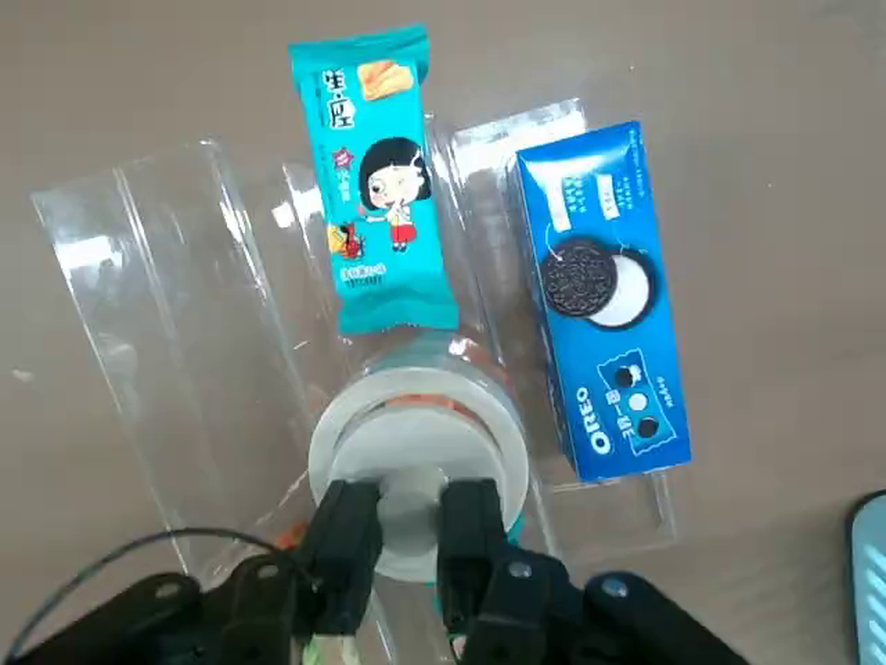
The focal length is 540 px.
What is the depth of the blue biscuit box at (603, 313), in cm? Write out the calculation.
Physical span ~ 17.2 cm
Edge pixels: (575, 137), (630, 473)
Span in pixels = sqrt((630 - 575)**2 + (473 - 137)**2) = 340 px
Distance from the camera = focal length * physical span / span in pixels = 540 * 17.2 / 340 = 27.3 cm
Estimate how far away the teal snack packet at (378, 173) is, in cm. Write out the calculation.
Physical span ~ 11.9 cm
Edge pixels: (357, 36), (402, 325)
Span in pixels = sqrt((402 - 357)**2 + (325 - 36)**2) = 292 px
Distance from the camera = focal length * physical span / span in pixels = 540 * 11.9 / 292 = 22.0 cm
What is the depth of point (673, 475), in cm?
37.1
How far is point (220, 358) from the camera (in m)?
0.360
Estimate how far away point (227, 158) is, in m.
0.335
